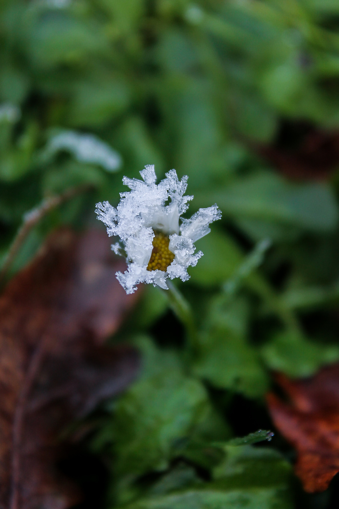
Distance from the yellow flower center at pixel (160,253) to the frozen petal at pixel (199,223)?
roughly 0.007 meters
